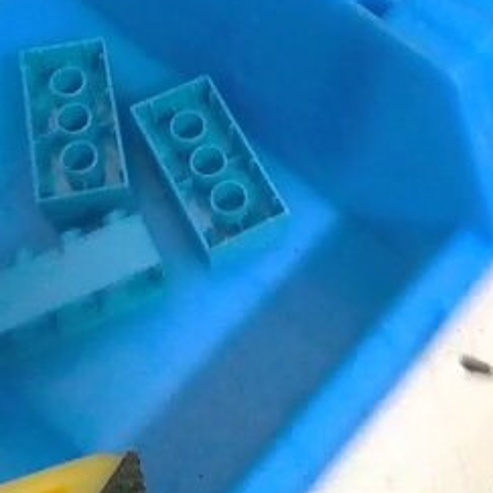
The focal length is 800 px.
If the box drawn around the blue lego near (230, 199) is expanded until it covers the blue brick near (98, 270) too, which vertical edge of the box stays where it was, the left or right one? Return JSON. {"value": "right"}
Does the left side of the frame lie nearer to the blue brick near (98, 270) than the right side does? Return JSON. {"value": "yes"}
